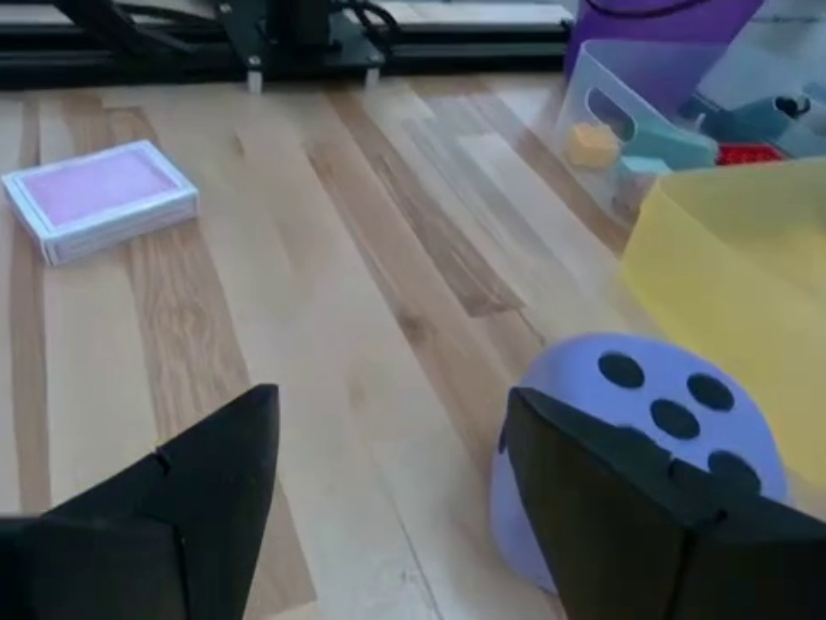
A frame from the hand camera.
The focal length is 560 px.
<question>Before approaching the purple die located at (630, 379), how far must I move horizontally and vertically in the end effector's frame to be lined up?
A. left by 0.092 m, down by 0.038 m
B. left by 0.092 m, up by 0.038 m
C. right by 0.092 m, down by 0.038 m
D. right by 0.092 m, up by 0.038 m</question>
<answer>C</answer>
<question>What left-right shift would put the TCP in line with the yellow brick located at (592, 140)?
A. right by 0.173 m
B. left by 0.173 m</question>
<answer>A</answer>
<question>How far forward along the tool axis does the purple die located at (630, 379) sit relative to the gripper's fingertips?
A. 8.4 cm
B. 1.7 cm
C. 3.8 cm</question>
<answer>A</answer>
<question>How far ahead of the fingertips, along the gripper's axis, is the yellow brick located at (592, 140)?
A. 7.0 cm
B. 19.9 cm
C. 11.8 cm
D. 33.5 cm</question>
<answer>D</answer>
